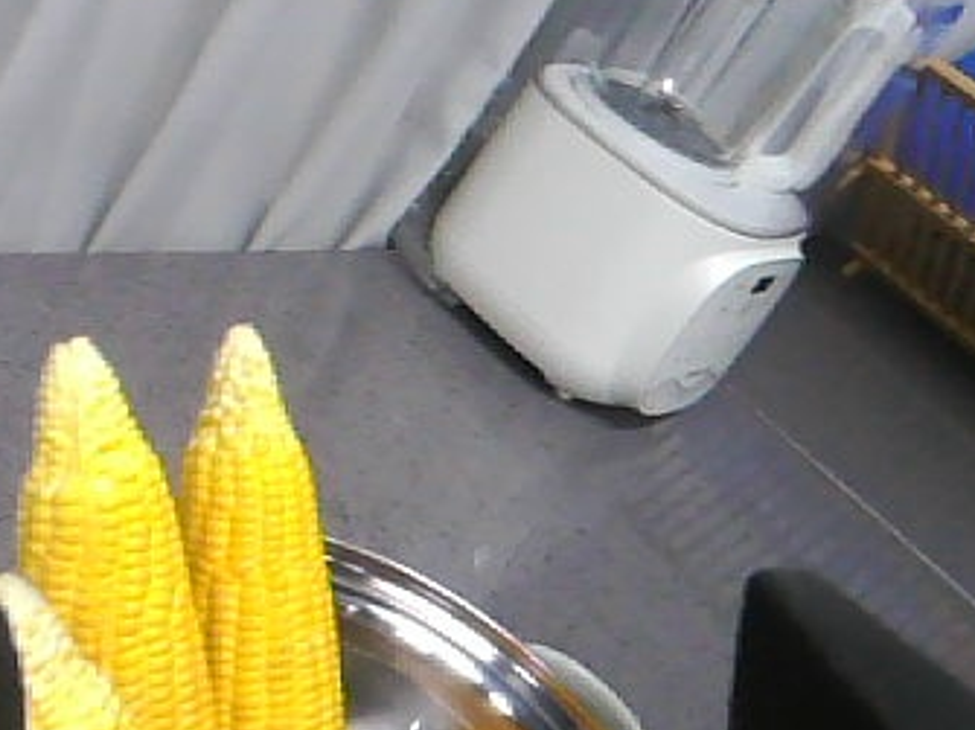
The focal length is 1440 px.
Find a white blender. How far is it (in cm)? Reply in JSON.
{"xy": [621, 228], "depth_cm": 90.6}
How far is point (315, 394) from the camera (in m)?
0.83
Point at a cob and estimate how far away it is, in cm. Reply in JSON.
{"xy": [245, 504], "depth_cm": 40.5}
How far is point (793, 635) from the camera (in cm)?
10.4
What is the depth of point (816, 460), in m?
1.12
